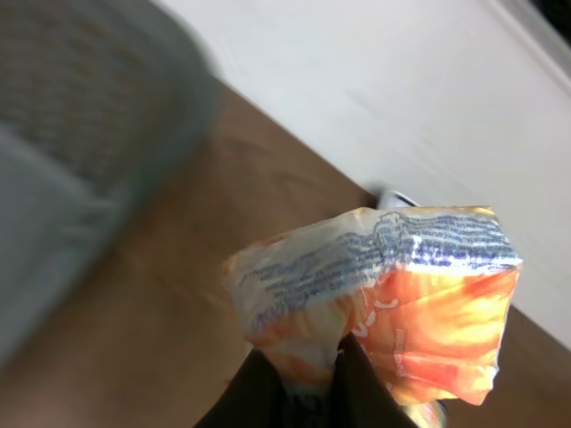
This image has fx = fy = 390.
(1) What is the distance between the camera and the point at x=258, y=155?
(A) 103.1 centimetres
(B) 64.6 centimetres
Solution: B
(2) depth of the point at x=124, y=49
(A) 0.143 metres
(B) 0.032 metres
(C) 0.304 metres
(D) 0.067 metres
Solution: C
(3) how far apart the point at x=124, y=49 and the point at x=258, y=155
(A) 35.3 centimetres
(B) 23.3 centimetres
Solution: A
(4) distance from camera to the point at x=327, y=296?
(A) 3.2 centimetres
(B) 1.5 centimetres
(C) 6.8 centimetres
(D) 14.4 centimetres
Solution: C
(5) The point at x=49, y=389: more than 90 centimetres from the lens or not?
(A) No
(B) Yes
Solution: A
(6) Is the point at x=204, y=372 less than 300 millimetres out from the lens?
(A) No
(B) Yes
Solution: A
